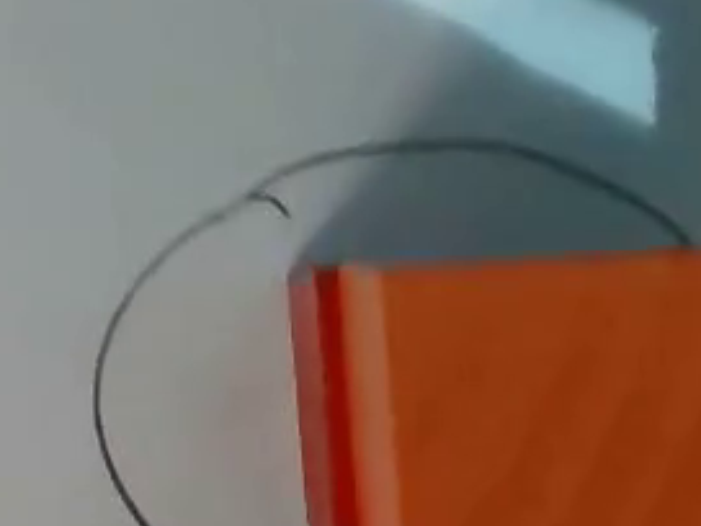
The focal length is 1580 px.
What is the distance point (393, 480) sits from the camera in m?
0.198

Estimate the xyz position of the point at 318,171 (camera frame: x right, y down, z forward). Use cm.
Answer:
(-0.6, -1.7, 29.3)

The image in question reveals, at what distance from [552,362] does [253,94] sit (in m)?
0.113

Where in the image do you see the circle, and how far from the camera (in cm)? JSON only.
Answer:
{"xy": [130, 470], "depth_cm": 29.4}

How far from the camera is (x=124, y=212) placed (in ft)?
0.954

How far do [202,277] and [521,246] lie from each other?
6.0cm

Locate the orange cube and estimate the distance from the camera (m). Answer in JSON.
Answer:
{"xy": [568, 447], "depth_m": 0.197}

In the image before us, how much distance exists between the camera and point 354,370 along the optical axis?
0.741 ft

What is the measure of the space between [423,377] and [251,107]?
109 millimetres

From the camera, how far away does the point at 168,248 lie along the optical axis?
29.2 cm

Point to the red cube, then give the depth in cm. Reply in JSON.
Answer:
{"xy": [315, 418], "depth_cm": 25.9}

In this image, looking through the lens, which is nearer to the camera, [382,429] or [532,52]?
[382,429]

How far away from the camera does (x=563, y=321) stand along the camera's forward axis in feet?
0.641

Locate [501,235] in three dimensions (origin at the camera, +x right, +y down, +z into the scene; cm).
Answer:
(2.8, -0.5, 29.6)

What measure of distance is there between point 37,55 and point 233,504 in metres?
0.089

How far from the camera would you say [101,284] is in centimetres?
29.1

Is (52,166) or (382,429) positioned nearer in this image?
(382,429)

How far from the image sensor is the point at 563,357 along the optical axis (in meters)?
0.196

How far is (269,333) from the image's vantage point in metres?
0.294
